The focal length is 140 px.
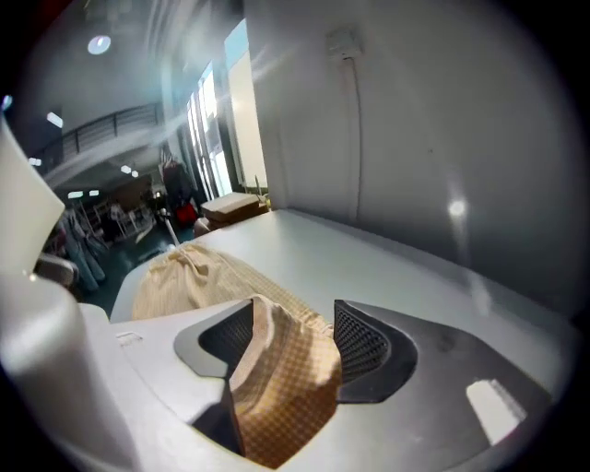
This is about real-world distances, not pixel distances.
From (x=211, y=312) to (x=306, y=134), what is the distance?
1.594 feet

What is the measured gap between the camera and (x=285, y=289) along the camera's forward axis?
0.196m

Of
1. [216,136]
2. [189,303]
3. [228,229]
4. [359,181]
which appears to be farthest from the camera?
[216,136]

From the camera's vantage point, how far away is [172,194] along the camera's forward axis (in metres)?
2.231

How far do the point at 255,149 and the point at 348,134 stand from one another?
37.03 inches

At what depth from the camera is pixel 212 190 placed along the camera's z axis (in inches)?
75.37

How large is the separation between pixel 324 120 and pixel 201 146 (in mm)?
2158

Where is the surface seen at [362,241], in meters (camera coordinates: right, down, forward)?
(0.155, 0.020, 0.294)

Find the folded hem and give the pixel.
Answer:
(286, 369)

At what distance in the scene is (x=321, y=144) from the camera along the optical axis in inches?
14.54

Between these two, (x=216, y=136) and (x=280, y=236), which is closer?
(x=280, y=236)

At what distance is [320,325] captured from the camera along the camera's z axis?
142mm

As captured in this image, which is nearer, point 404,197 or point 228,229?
point 404,197

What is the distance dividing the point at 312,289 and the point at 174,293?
0.239m

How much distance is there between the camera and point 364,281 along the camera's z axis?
0.200 meters

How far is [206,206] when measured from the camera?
1.934 ft

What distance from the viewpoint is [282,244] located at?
1.046 feet

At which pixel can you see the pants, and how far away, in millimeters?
[189, 272], 232 millimeters

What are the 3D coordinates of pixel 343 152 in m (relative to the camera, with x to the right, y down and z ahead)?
(0.135, -0.221, 0.338)
